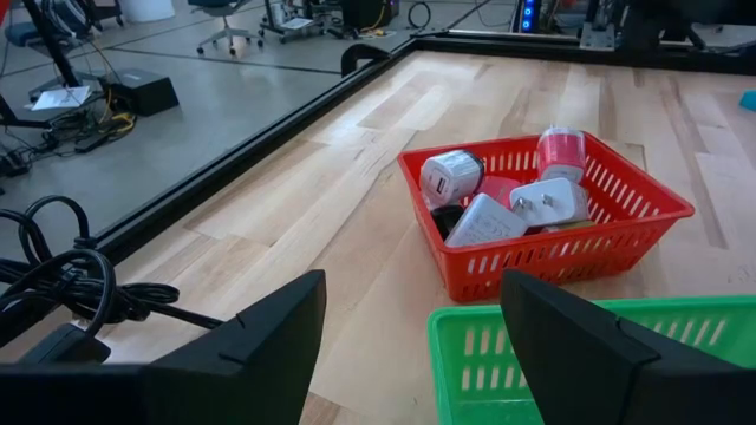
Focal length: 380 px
what's the forward distance to the red basket located at [636, 208] from the fingertips along the gripper's pointing direction
I need it in centimeters. -> 14.3 cm
How far should you strafe to line up with the red basket located at [636, 208] in centimeters? -> right by 15.9 cm
